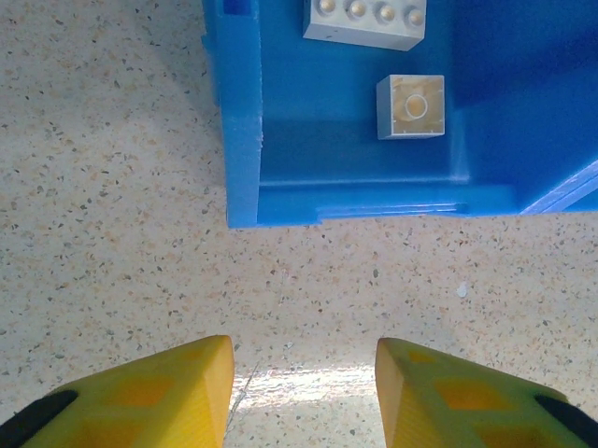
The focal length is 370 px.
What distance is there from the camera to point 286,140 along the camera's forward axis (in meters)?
0.20

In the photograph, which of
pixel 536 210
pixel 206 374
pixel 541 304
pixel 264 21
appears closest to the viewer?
pixel 206 374

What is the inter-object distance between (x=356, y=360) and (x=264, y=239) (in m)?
0.10

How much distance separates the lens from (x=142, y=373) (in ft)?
0.23

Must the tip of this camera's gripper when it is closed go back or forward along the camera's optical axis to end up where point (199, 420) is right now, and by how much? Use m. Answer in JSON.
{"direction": "back", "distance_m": 0.026}

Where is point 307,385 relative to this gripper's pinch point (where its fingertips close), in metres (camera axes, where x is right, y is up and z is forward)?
(0.004, -0.067, 0.132)

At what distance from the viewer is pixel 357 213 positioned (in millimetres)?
165

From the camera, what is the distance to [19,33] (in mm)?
178

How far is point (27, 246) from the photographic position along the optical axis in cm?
18.7

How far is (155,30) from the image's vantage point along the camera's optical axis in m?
0.19

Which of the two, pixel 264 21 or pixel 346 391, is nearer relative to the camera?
pixel 264 21

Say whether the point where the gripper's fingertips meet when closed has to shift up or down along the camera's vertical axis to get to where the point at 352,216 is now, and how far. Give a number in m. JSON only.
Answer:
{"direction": "up", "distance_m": 0.038}

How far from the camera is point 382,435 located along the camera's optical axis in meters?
0.24

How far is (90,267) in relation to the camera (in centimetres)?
19.4

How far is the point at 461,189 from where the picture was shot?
17.1 cm

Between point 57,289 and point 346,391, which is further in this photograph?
point 346,391

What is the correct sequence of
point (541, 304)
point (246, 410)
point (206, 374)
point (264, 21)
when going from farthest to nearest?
point (541, 304) > point (246, 410) > point (264, 21) > point (206, 374)

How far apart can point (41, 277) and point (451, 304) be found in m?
0.24

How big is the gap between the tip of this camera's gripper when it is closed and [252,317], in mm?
126

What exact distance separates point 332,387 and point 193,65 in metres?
0.21

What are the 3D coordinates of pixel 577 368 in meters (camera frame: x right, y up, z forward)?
(0.206, -0.107, 0.265)

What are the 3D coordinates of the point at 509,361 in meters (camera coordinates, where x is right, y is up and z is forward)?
(0.148, -0.097, 0.253)

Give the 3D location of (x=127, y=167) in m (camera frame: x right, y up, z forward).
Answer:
(-0.091, 0.030, 0.193)

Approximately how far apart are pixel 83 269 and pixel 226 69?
153mm

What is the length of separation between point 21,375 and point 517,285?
30.6cm

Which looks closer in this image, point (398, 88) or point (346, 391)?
point (398, 88)

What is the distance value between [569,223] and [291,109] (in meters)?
0.21
